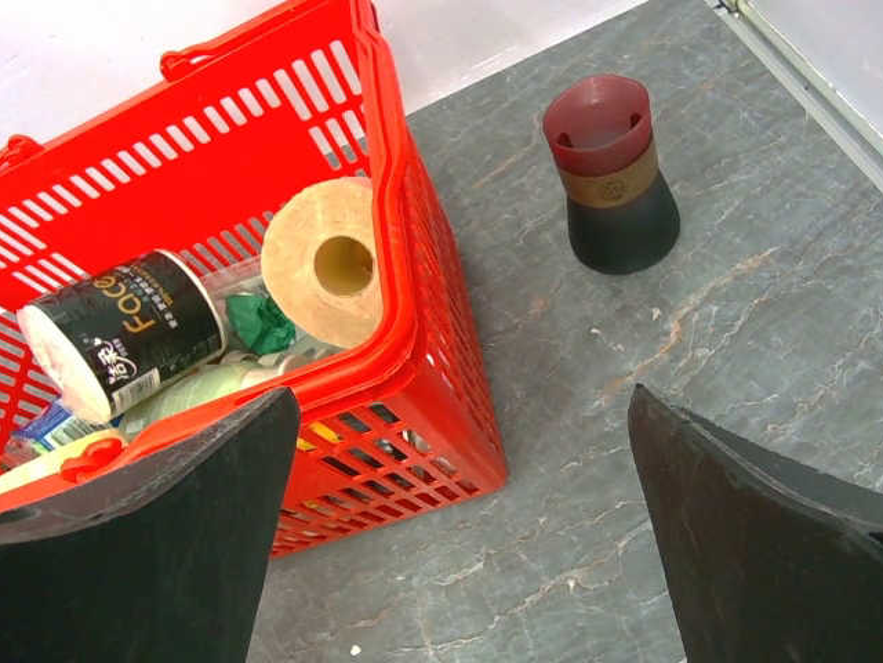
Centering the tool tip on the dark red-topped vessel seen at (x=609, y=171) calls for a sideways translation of 98 mm to the right.
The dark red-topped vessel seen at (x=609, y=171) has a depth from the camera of 399 mm.
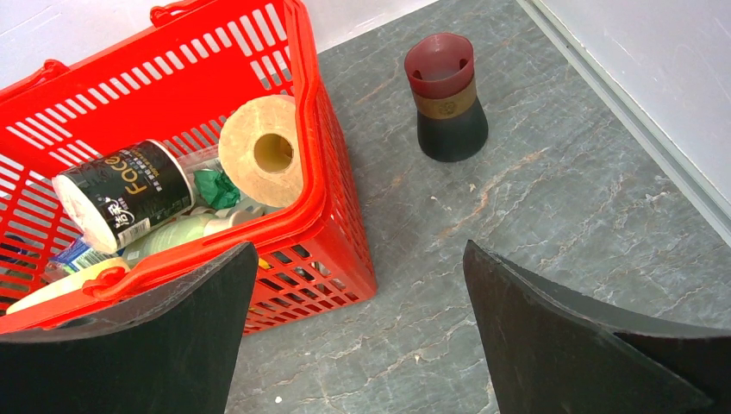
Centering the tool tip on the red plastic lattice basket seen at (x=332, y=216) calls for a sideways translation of 17 mm to the left.
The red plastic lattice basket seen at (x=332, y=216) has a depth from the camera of 227 mm.
